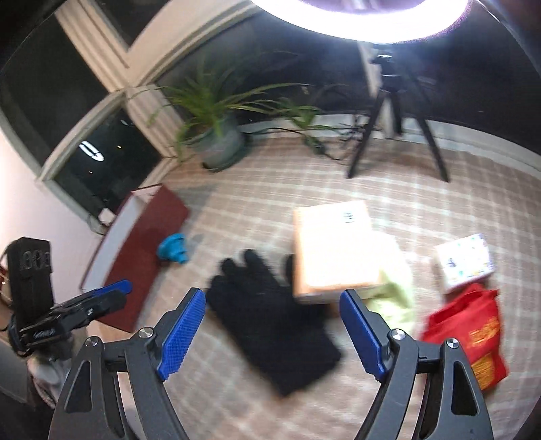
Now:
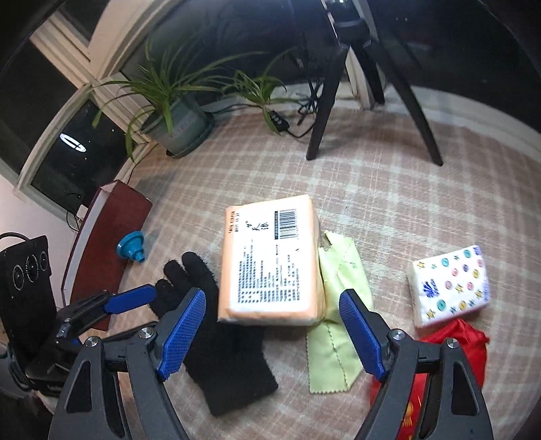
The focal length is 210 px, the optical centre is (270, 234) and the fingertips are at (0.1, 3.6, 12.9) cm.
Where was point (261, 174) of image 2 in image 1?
[308, 188]
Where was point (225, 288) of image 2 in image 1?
[304, 269]
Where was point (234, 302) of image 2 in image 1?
[314, 280]
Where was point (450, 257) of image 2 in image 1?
[462, 242]
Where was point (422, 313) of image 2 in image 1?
[447, 280]
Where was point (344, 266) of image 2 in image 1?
[387, 255]
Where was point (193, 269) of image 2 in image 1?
[254, 265]
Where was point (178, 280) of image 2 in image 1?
[236, 275]
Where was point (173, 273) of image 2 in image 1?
[231, 270]
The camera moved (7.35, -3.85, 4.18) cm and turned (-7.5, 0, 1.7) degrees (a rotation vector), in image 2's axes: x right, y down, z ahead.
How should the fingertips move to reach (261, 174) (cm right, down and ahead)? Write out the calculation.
Same point in image 1: (308, 188)
Lens distortion: small
Corrected for the turn = (308, 188) rotated by (7.5, 0, -1.7) degrees = (308, 157)
Parallax in x = 308 − 261 = 47 px
Pixels from centre = 308 − 270 = 38 px
Depth = (focal length × move right − pixels from centre × move ahead) ÷ parallax = (210 × 7.35 − 38 × 4.18) ÷ 47 = (1543.5 − 158.84) ÷ 47 = 1384.66 ÷ 47 = 29.5 cm
Right of the camera ≈ -1.3 cm
Down from the camera ≈ -8.7 cm
From the fingertips = (right, down, depth) − fingertips = (-1.3, -8.7, 29.5) − (0.1, 3.6, 12.9) = (-1.4, -12.3, 16.6) cm
Between the fingers? no
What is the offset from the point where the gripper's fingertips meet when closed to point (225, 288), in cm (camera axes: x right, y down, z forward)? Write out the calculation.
Same point in image 1: (304, 269)
Lens distortion: small
Corrected for the turn = (304, 269) rotated by (7.5, 0, -1.7) degrees = (304, 240)
Parallax in x = 304 − 225 = 79 px
Pixels from centre = 304 − 270 = 34 px
Depth = (focal length × move right − pixels from centre × move ahead) ÷ parallax = (210 × 7.35 − 34 × 4.18) ÷ 79 = (1543.5 − 142.12) ÷ 79 = 1401.38 ÷ 79 = 17.7 cm
Right of the camera ≈ -4.0 cm
Down from the camera ≈ 4.7 cm
From the fingertips = (right, down, depth) − fingertips = (-4.0, 4.7, 17.7) − (0.1, 3.6, 12.9) = (-4.1, 1.1, 4.8) cm
Between the fingers? no
